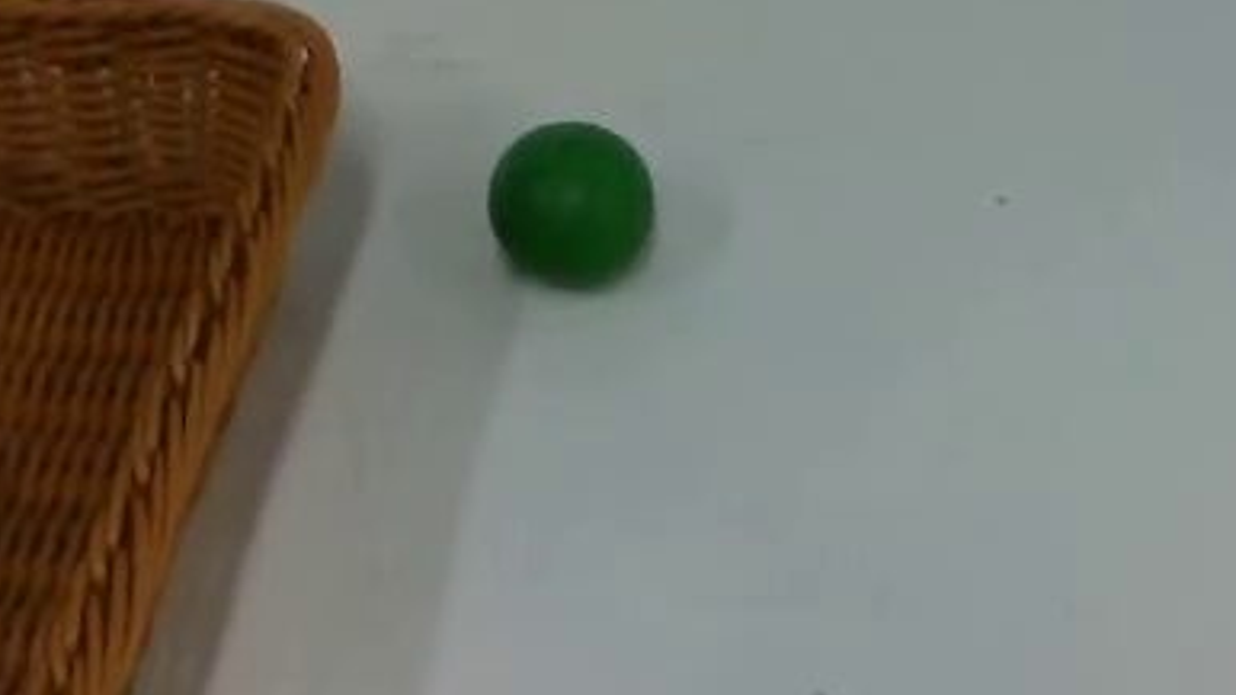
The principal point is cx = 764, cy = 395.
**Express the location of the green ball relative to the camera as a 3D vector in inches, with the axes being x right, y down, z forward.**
-1.9, -2.1, 19.3

